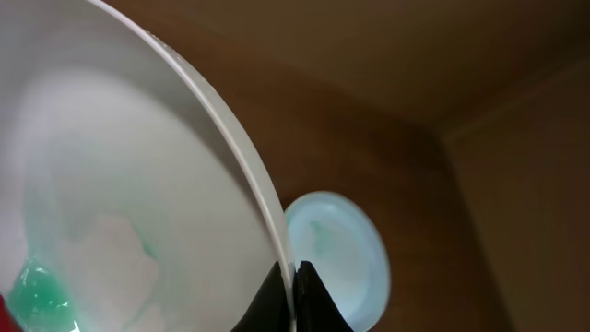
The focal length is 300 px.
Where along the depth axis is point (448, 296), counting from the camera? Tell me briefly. Seen from the camera, point (448, 296) lies at a depth of 51.7 centimeters.
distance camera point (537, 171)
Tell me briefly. From the viewpoint of this photo, point (537, 171) is 61.6 centimeters away.
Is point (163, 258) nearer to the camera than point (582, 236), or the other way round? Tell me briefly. In the comparison between point (582, 236) and point (163, 258), the closer to the camera is point (163, 258).
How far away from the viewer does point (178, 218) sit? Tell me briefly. The range from the camera to point (178, 218) is 12.4 centimeters.
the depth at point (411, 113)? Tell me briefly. The depth of point (411, 113) is 72.3 centimeters.
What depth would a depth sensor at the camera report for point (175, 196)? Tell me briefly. Along the camera's viewing axis, point (175, 196) is 12.1 centimeters out.
